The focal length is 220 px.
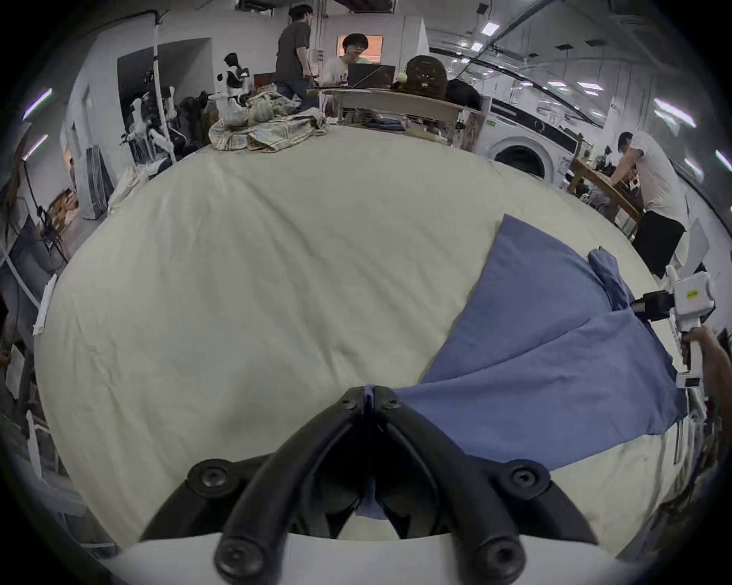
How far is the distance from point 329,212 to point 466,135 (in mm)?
1322

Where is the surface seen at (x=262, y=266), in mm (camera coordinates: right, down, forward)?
(-97, -25, 188)

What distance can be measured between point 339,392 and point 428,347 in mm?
72

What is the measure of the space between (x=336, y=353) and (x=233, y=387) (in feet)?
0.257

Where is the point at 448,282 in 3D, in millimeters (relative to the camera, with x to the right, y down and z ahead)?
(78, -10, 197)

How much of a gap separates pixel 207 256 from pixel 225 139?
526 mm

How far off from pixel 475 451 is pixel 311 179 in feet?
1.256

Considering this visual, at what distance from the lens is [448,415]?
0.118 meters

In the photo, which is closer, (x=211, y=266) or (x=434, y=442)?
(x=434, y=442)

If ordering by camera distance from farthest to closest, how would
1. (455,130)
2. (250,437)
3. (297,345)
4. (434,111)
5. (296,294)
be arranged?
(455,130) → (434,111) → (296,294) → (297,345) → (250,437)

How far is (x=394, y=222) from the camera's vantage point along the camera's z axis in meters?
0.247

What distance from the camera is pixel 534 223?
31.1 cm

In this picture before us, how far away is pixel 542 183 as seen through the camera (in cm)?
57.3

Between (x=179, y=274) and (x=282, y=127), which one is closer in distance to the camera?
(x=179, y=274)

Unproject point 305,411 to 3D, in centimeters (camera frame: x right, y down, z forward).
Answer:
(-3.9, 7.5, 12.1)

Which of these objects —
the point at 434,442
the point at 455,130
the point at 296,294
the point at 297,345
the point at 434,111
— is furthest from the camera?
the point at 455,130

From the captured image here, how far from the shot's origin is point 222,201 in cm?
25.9

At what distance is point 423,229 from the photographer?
24.5cm

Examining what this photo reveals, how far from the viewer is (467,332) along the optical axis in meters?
0.163

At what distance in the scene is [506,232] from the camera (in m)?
0.253

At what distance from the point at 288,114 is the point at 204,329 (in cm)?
77.2

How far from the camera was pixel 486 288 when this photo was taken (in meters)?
0.192
